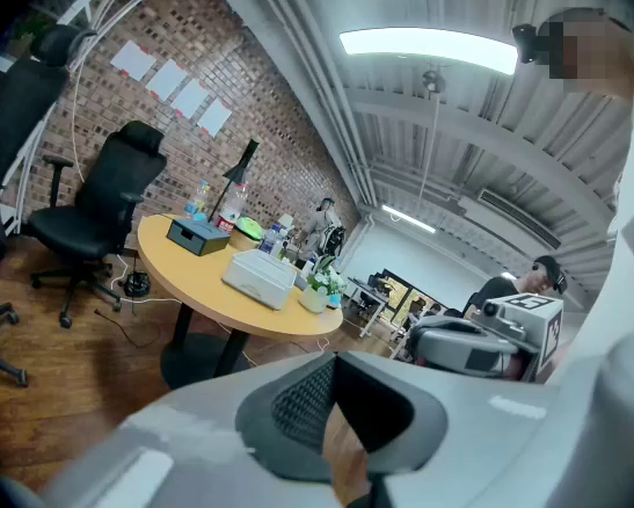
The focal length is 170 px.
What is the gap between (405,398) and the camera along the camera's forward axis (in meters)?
0.051

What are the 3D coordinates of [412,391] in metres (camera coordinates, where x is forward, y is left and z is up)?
(0.053, -0.038, -0.056)

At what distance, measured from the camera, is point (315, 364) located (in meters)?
0.084

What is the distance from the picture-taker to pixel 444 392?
0.047 m

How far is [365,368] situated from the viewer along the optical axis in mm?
77

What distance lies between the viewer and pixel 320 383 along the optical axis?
8.1 centimetres

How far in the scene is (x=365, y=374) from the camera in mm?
73

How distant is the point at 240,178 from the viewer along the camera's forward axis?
2.352 ft

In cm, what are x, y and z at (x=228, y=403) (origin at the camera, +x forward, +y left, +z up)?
(4.8, 3.3, -5.4)

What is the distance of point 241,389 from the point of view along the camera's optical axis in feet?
0.192

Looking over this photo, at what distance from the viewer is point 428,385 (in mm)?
54
